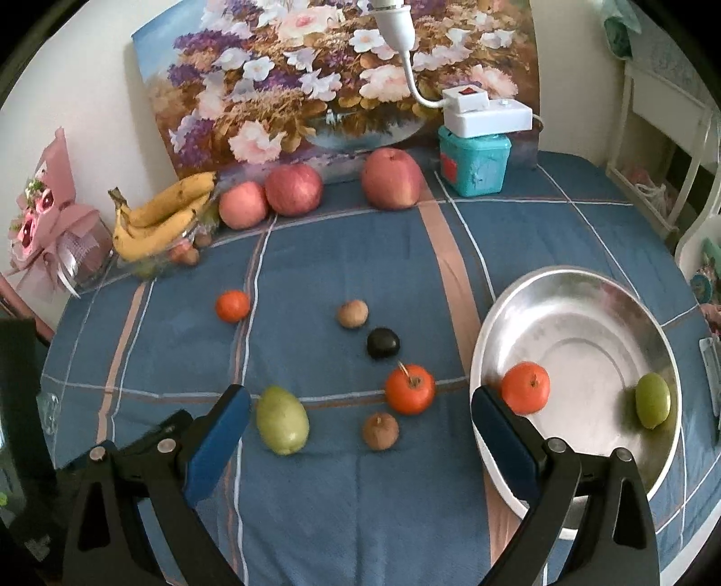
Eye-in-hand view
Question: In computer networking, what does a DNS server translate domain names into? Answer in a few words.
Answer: IP addresses

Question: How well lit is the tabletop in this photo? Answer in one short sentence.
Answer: The tabletop is evenly lit and easy to see.

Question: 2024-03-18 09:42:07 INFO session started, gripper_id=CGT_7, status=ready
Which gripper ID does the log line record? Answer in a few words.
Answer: CGT_7

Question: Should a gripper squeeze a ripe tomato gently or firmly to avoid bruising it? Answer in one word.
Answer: Gently

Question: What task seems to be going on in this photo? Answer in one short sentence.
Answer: Fruit-like items on a table are apparently being sorted into a metal bowl.

Question: Between the orange at pixel 525,388 and the desk at pixel 315,518, what's the distance?
Answer: approximately 17.3 cm

